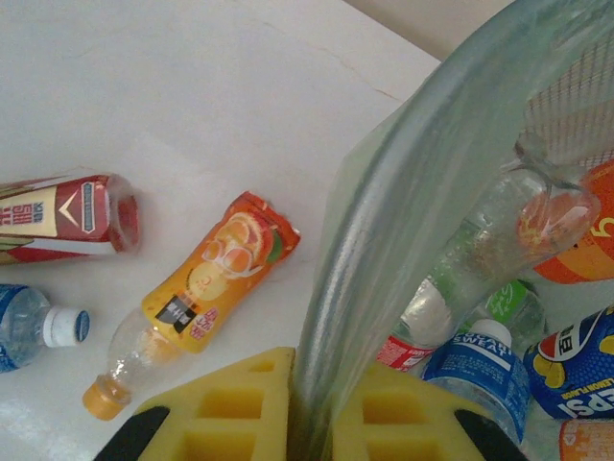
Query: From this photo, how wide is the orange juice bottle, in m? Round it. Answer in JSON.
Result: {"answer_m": 0.06}
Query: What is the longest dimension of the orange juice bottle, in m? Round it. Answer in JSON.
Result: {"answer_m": 0.20}
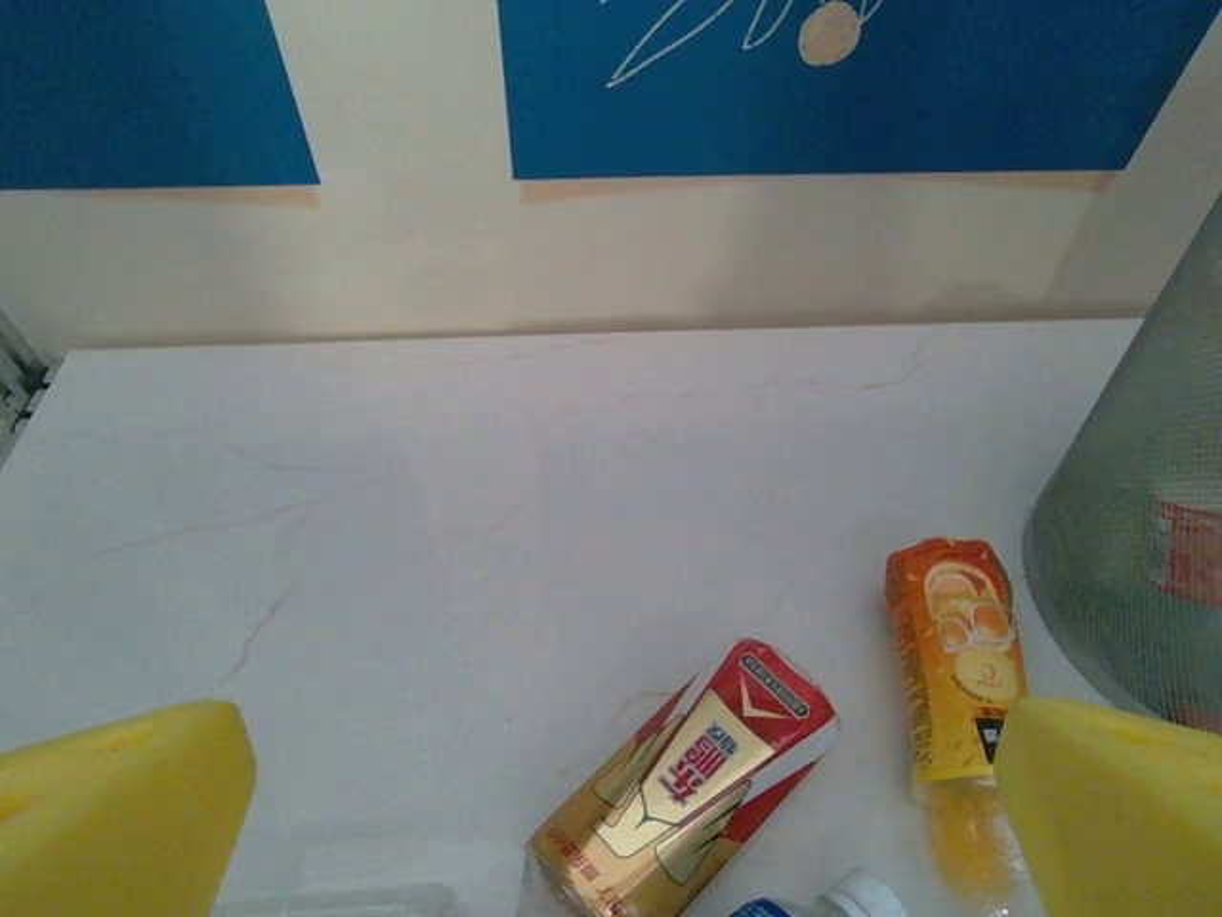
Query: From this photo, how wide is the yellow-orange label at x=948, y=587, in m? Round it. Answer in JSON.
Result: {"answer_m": 0.05}
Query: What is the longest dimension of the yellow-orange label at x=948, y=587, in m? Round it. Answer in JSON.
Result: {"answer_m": 0.12}
